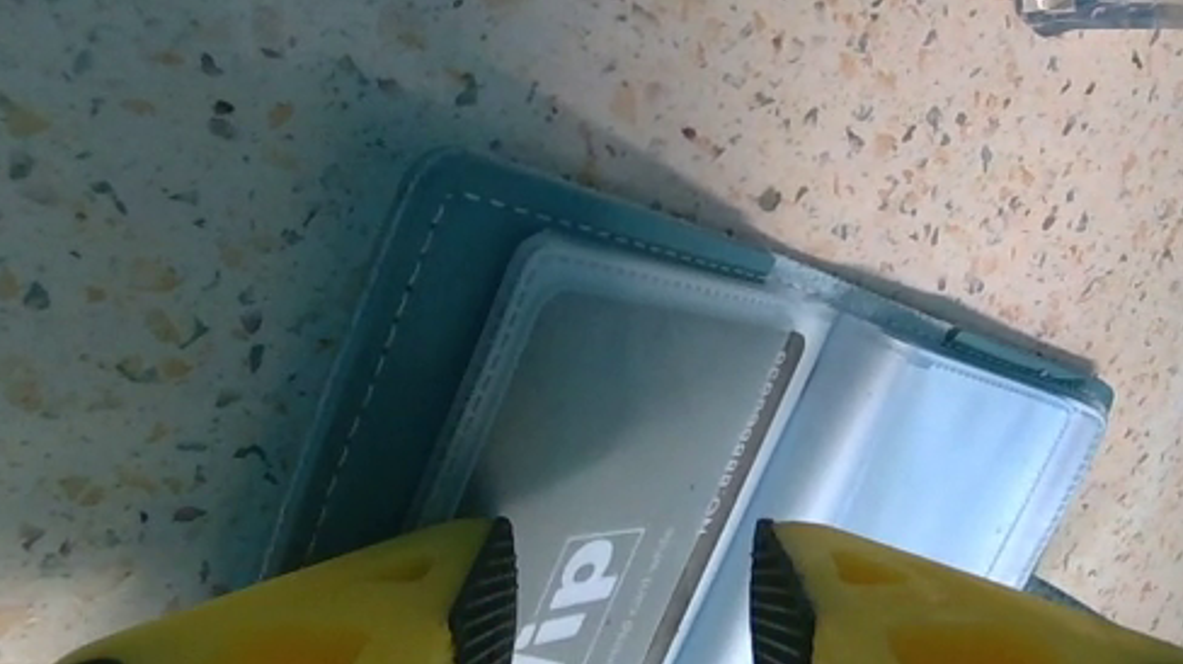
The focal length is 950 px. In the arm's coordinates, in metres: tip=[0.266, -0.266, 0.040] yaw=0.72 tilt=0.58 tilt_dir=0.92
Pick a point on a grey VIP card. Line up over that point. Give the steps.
Grey VIP card: at (646, 418)
Where the gripper would land: (537, 463)
Error right in the image ~ 0.015 m
Error up in the image ~ 0.000 m
Image right, in the arm's axes = (cos(yaw), sin(yaw)) = (cos(0.72), sin(0.72)) = (0.752, 0.659)
Image up, in the arm's axes = (-sin(yaw), cos(yaw)) = (-0.659, 0.752)
Move = error right * image right + error up * image up = 0.015 * (0.752, 0.659) + 0.000 * (-0.659, 0.752) = (0.011, 0.010) m
Target = tip + move = (0.266, -0.266) + (0.011, 0.010) = (0.277, -0.256) m
Distance to move = sqrt(0.011**2 + 0.010**2) = 0.015 m
Lined up before moving (within 0.02 m)? 0.015 < 0.02, so yes
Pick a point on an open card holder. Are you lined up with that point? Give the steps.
Open card holder: at (384, 342)
Where the gripper would land: (537, 463)
Error right in the image ~ -0.015 m
Error up in the image ~ 0.019 m
Image right, in the arm's axes = (cos(yaw), sin(yaw)) = (cos(0.72), sin(0.72)) = (0.752, 0.659)
Image up, in the arm's axes = (-sin(yaw), cos(yaw)) = (-0.659, 0.752)
Move = error right * image right + error up * image up = -0.015 * (0.752, 0.659) + 0.019 * (-0.659, 0.752) = (-0.024, 0.004) m
Target = tip + move = (0.266, -0.266) + (-0.024, 0.004) = (0.242, -0.262) m
Distance to move = sqrt((-0.024)**2 + 0.004**2) = 0.024 m
Lined up (within 0.02 m)? 0.024 >= 0.02, so no
